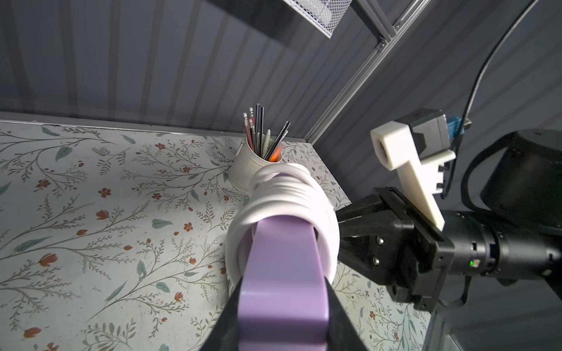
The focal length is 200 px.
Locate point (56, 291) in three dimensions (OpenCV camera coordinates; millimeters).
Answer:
(-272, 132, 238)

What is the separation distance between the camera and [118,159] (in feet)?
1.217

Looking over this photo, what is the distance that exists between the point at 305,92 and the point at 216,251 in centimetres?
54.7

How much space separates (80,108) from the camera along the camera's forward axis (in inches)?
15.38

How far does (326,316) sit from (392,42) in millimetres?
832

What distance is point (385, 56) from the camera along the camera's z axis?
0.684 meters

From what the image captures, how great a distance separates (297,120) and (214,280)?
60.7 centimetres

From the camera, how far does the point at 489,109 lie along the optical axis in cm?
52.7

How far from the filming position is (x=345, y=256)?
189mm

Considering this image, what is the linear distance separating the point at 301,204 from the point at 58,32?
0.459 metres

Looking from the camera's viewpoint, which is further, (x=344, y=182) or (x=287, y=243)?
(x=344, y=182)

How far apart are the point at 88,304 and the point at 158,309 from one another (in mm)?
80

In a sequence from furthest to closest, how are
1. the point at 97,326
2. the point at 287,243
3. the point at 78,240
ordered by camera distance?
the point at 78,240, the point at 97,326, the point at 287,243

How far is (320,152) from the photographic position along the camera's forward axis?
900 mm

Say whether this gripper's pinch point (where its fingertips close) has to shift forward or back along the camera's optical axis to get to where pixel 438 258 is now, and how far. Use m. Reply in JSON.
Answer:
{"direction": "forward", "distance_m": 0.047}

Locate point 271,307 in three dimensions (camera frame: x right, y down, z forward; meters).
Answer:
(-0.003, 0.039, 0.062)

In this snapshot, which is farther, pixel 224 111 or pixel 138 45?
pixel 224 111

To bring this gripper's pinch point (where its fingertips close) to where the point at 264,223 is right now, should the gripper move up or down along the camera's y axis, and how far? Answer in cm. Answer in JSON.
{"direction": "up", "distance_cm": 2.8}

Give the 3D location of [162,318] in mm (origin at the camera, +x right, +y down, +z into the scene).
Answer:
(-165, 188, 275)

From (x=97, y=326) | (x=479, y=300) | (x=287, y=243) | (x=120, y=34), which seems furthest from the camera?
(x=479, y=300)

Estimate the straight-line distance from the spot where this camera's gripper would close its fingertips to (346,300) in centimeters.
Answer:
46.8

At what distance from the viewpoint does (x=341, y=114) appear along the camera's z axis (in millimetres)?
815

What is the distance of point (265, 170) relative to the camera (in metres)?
0.160

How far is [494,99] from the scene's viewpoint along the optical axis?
0.519 meters

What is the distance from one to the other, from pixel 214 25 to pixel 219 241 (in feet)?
1.327

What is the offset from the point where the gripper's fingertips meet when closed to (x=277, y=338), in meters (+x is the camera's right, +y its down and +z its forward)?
(-0.001, -0.002, -0.033)
